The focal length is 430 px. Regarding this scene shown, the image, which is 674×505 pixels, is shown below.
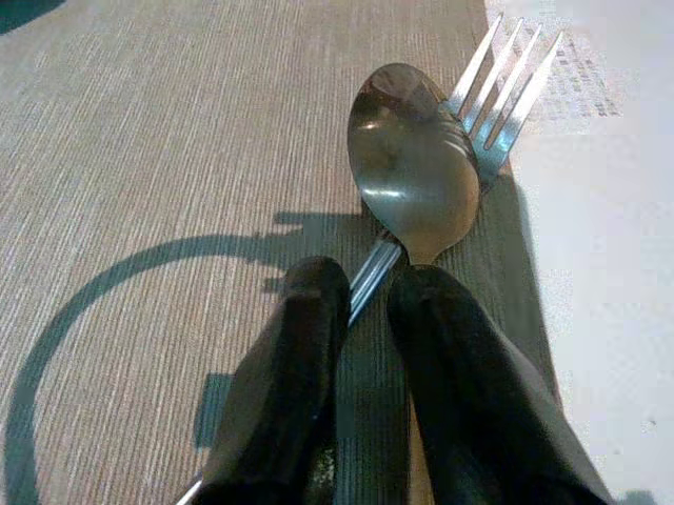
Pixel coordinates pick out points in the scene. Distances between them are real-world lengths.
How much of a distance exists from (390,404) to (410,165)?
0.207 feet

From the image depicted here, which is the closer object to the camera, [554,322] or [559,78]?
[554,322]

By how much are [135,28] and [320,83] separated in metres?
0.085

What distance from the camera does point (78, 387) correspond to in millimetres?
101

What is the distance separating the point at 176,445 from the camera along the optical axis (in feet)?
0.308

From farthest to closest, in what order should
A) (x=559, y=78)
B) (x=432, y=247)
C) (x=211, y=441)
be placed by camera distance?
(x=559, y=78) > (x=432, y=247) > (x=211, y=441)

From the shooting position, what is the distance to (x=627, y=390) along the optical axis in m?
0.098

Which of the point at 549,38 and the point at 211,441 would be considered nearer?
the point at 211,441

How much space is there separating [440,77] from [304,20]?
0.061 m

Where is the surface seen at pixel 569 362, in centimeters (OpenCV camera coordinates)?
(5.6, 2.7, 10.1)

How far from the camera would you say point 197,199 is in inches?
4.98

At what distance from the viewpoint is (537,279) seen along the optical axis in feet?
0.363

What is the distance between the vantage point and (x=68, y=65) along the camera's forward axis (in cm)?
16.1

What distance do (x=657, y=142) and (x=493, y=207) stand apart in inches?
2.52

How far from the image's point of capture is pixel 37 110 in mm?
149

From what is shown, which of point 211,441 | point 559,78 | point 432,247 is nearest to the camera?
point 211,441

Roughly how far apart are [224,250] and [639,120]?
0.141m

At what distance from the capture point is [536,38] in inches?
6.35

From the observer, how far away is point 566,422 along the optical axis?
63 mm

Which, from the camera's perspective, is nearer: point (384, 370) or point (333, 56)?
point (384, 370)

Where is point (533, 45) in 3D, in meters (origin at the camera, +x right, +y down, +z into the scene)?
(0.076, -0.077, 0.159)

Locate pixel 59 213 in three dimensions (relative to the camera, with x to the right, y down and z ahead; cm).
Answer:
(-8.2, -1.1, 12.7)

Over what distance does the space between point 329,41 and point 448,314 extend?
12.2 centimetres
